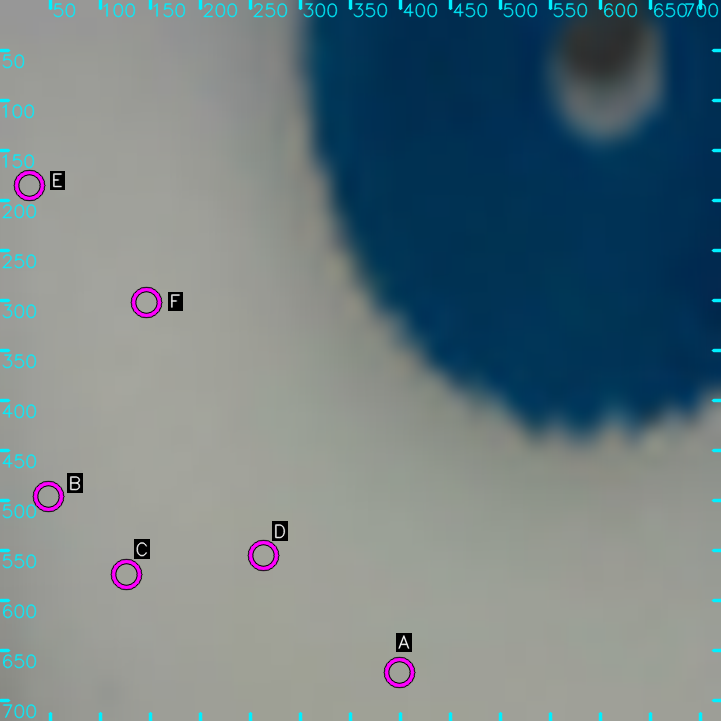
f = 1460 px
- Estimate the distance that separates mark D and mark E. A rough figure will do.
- roughly 96mm
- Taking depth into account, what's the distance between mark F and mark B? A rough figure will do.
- They're about 51mm apart.
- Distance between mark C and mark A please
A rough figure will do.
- Roughly 66mm in a straight line.
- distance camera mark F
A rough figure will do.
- Somewhere near 314mm.
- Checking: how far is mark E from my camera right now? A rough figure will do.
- 312mm from the camera.
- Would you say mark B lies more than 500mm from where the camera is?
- no
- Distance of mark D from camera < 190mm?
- no
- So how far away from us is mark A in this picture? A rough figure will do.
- It's roughly 318mm from the lens.
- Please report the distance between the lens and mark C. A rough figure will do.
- 327mm.
